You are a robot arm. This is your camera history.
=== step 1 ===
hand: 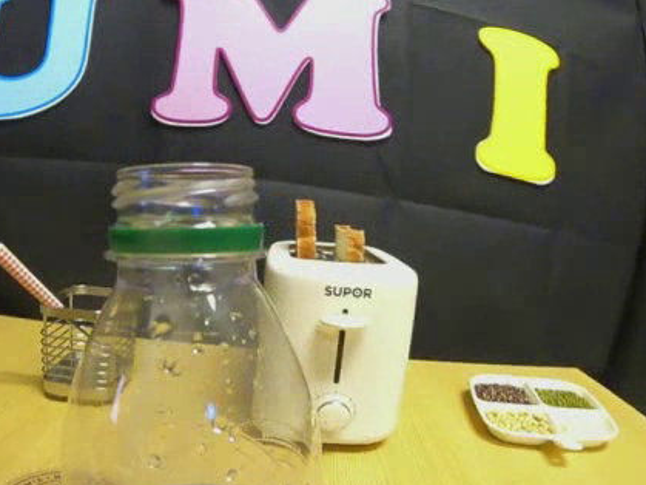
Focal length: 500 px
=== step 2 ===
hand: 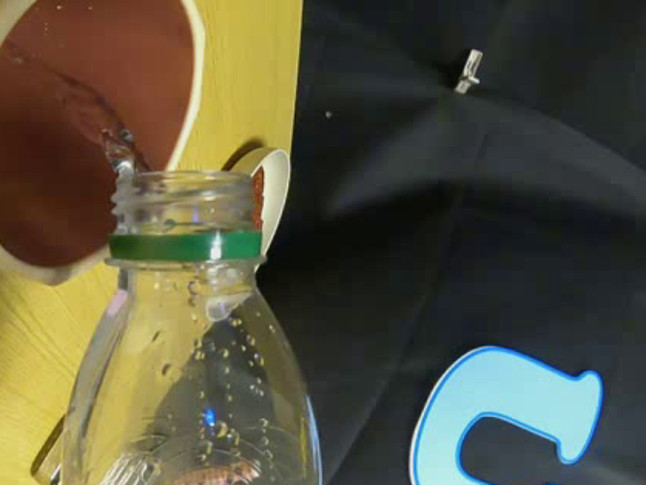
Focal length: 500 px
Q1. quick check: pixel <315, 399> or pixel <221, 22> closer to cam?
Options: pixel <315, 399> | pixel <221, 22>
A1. pixel <221, 22>

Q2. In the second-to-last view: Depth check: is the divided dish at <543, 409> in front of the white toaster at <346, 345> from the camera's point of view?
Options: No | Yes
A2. No

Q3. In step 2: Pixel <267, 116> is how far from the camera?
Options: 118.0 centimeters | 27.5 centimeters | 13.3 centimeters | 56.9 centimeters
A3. 56.9 centimeters

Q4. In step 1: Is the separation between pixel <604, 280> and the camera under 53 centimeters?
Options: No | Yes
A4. No

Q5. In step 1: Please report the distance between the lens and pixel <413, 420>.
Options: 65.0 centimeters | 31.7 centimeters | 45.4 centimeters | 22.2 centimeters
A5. 45.4 centimeters

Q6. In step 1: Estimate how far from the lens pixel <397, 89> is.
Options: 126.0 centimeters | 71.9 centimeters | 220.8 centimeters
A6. 71.9 centimeters

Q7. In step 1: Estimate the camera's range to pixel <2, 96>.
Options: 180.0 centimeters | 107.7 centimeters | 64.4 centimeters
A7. 64.4 centimeters

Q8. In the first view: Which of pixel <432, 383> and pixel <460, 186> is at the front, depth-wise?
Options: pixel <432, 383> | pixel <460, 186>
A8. pixel <432, 383>

